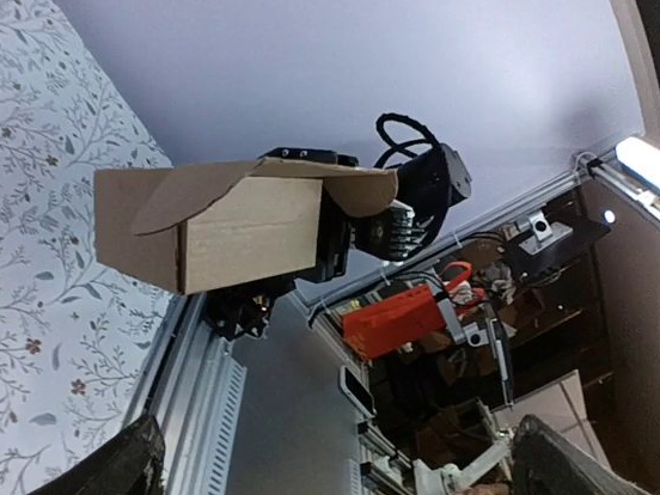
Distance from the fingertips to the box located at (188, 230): 117 millimetres.
